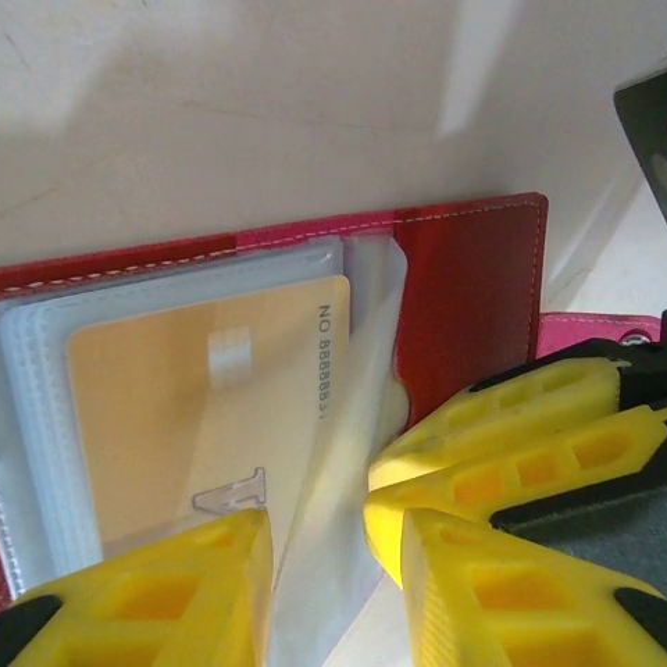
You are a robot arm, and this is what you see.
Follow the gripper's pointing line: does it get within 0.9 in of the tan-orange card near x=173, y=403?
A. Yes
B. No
B

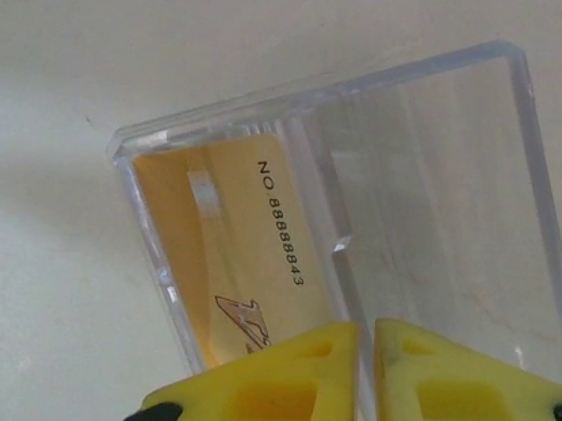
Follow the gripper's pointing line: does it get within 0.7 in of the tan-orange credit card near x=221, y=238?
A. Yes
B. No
B

